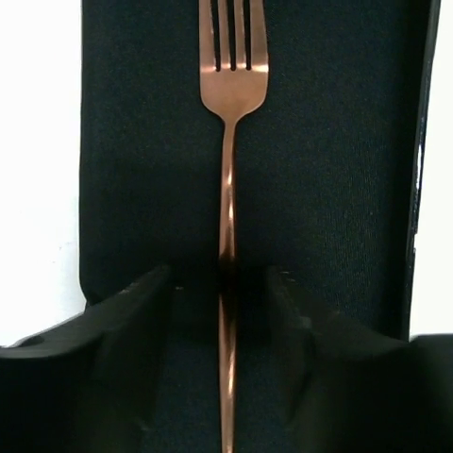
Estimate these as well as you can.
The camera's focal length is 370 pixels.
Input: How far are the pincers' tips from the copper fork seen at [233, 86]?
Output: 71 mm.
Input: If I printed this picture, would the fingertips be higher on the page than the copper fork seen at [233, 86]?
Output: No.
